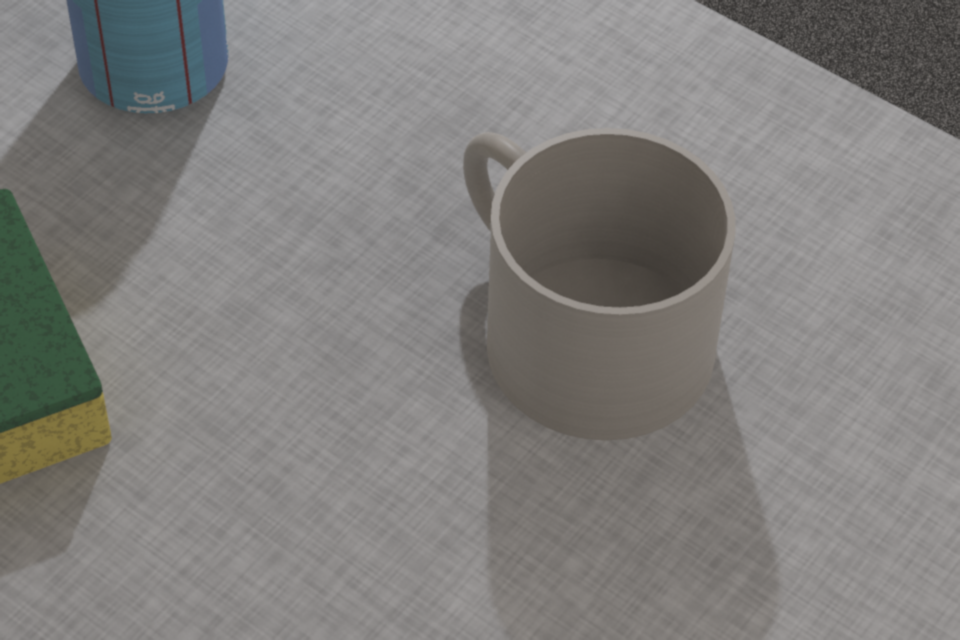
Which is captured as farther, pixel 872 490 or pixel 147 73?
pixel 147 73

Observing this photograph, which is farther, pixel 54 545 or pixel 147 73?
pixel 147 73

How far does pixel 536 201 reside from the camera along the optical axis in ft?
2.890

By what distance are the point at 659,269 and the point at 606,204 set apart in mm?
39

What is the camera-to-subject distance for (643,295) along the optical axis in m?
0.912

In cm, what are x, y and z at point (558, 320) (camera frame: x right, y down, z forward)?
(2.9, 0.0, 82.2)

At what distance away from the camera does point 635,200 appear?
2.928ft

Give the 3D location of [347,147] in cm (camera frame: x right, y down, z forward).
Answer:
(-5.7, -7.4, 96.5)

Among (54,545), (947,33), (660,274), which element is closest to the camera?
(54,545)

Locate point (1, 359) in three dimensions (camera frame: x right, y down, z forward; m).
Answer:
(-0.179, 0.015, 0.846)

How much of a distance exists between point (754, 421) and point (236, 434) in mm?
201

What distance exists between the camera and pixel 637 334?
2.694 feet

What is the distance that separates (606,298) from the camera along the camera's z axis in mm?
911

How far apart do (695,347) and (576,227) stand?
86 millimetres

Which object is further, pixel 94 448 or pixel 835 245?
pixel 835 245

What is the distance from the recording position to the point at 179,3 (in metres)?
0.924

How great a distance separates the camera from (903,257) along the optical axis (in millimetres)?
932

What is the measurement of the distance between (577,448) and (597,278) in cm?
8.2

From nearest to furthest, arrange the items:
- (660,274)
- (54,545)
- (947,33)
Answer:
1. (54,545)
2. (660,274)
3. (947,33)

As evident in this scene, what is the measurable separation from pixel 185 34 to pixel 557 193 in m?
0.176

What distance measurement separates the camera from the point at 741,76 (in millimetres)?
995

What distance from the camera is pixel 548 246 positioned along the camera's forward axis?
35.79 inches

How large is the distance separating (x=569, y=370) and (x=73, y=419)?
186 millimetres
